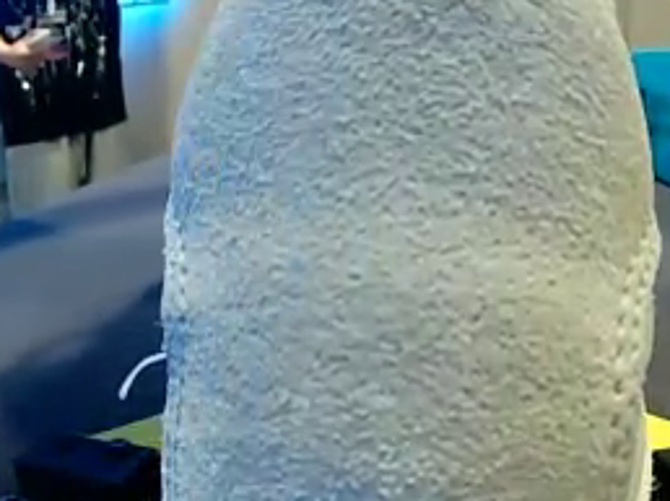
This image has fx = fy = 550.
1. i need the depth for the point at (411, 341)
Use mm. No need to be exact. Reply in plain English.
From where the picture was taken, the point at (411, 341) is about 59mm away.
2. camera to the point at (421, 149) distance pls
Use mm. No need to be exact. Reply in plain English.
The depth of the point at (421, 149) is 61mm.
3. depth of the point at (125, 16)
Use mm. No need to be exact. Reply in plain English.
The point at (125, 16) sits 1861mm from the camera.
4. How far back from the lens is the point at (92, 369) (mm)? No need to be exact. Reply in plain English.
From the viewpoint of this photo, the point at (92, 369) is 209mm away.
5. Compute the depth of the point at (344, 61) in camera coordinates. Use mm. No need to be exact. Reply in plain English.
The picture puts the point at (344, 61) at a depth of 63mm.
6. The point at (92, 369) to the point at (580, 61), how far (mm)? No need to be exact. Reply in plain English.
The direct distance between the point at (92, 369) and the point at (580, 61) works out to 212mm.
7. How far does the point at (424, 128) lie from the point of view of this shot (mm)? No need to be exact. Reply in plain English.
In camera coordinates, the point at (424, 128) has a depth of 61mm.
